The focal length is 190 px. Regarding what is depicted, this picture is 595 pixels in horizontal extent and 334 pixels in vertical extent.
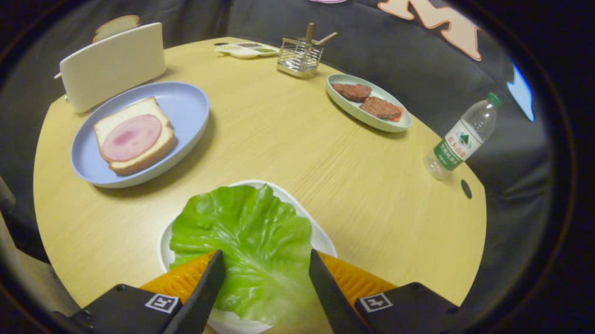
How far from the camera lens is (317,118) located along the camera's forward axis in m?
0.311

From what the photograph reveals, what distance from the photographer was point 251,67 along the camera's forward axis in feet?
1.302

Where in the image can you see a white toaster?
(112, 67)

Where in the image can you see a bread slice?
(116, 26)

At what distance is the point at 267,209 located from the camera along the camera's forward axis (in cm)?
16.1

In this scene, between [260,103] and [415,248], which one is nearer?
[415,248]

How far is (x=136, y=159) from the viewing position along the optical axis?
148 millimetres

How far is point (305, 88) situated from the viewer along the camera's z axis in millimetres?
375

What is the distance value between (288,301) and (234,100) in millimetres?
322

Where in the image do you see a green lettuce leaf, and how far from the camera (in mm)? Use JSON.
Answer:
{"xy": [244, 244], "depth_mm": 136}

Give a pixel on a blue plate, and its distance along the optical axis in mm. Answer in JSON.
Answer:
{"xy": [186, 104], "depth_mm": 235}

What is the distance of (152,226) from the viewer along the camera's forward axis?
13.6 cm

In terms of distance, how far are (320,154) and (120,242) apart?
0.267 m

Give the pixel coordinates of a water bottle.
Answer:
[461,137]

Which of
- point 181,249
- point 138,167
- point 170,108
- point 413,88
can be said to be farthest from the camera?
point 413,88

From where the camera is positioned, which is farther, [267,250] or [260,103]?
[260,103]

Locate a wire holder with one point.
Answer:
(300, 56)

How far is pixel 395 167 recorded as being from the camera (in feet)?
0.920

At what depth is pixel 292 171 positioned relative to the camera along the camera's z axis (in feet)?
0.744

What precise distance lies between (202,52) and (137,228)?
22.92 inches

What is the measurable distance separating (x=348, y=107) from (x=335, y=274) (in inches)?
11.81

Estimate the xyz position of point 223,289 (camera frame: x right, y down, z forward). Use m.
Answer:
(-0.054, 0.106, 0.110)

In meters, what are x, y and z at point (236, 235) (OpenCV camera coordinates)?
(-0.048, 0.063, 0.140)
